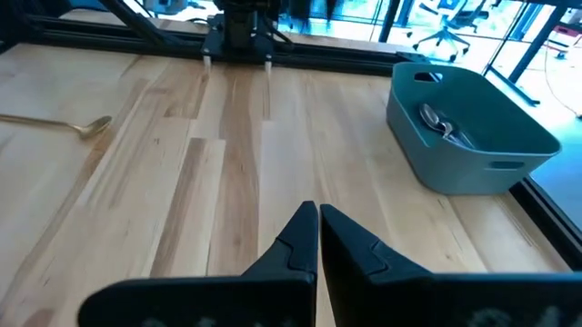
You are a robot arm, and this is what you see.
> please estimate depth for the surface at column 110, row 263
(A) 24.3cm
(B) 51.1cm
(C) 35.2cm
A
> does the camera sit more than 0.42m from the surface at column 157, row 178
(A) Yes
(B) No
B
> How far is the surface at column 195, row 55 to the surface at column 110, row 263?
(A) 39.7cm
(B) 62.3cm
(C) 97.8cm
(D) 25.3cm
A
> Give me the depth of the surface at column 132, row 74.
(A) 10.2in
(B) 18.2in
B
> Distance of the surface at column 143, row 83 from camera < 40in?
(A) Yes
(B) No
A
